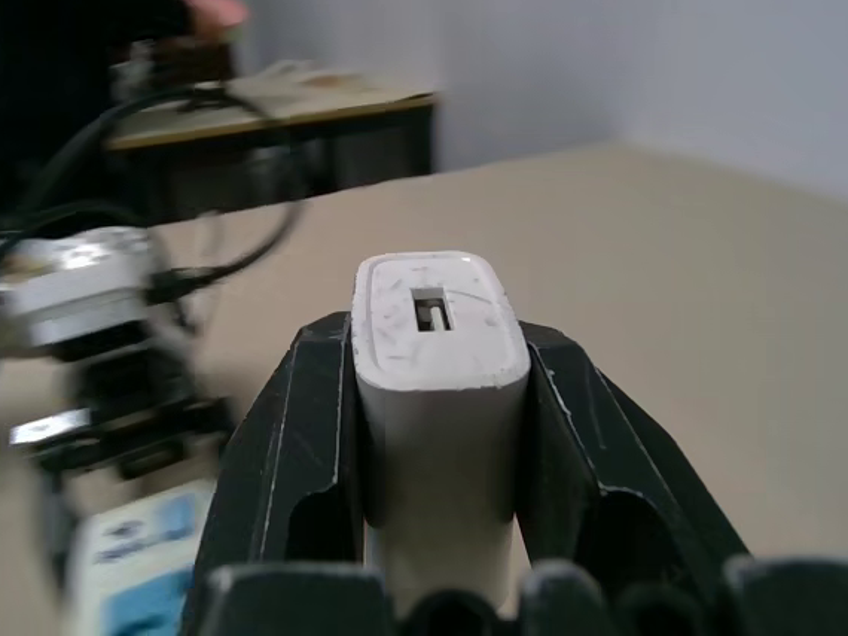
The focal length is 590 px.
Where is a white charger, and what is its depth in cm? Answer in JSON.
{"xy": [442, 364], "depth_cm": 7.1}
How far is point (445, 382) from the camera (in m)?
0.069
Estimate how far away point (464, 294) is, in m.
0.082
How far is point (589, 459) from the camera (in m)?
0.061
